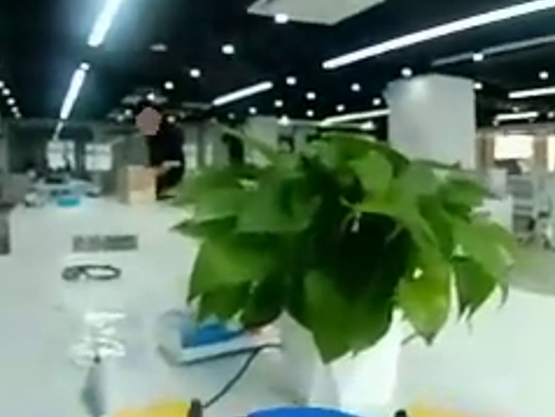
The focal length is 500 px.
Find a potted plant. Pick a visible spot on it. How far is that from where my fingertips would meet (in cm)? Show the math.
Where the fingertips would meet: pixel (344, 371), depth ≈ 12.8 cm
Potted plant: pixel (348, 243), depth ≈ 44.4 cm
Ahead = object depth - fingertip depth = 44.4 - 12.8 = 31.6 cm
Right of the fingertips ≈ 3.0 cm
Down from the fingertips ≈ 1.1 cm
Straight-line distance = √(ahead² + right² + down²) = √(31.6² + 3.0² + 1.1²) = 31.8 cm
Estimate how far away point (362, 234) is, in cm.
44.4
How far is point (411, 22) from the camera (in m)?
4.450
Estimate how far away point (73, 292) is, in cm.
99.3
